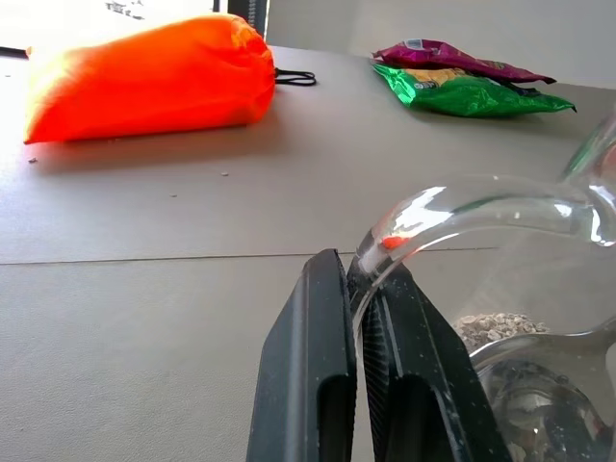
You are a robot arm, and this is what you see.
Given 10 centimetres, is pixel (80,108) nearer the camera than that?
no
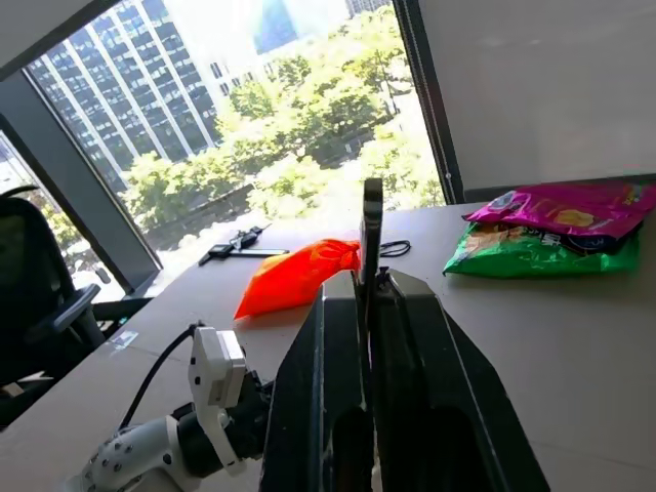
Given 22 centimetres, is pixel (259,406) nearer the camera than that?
no
